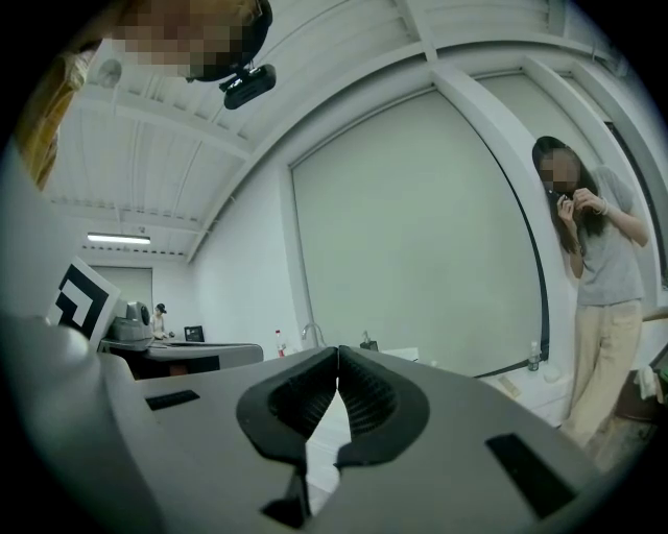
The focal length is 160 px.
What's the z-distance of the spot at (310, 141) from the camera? 1.441 m
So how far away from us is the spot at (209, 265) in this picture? 2.682 m
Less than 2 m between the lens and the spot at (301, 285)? Yes
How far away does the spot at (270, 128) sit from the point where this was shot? 1.376 m
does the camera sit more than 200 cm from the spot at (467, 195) No
